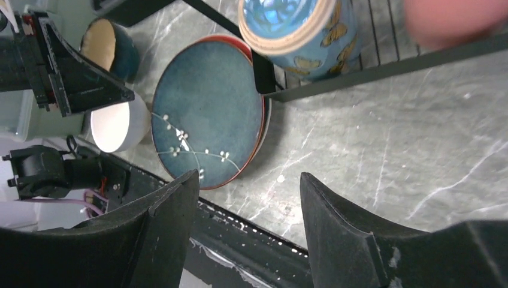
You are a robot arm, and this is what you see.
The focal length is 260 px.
Operator: Where does the blue mug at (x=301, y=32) lie, in mm, relative to the point between the gripper's closed fingertips? Use camera axes x right, y up, z backward.
Robot: (36, 98, -37)
